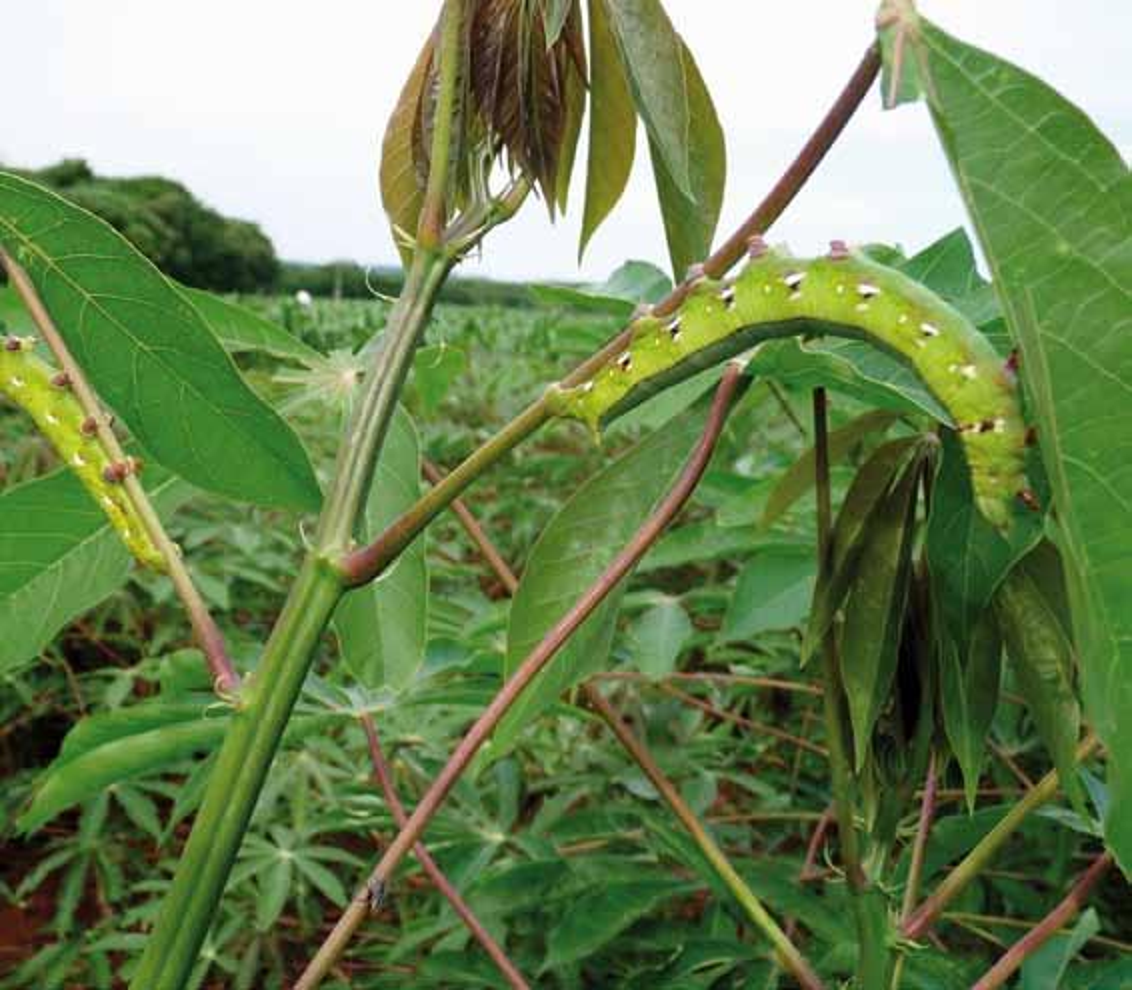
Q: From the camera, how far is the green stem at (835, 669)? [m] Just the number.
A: 0.363
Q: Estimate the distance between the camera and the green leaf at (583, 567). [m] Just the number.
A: 0.354
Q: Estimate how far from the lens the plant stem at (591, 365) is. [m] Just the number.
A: 0.316
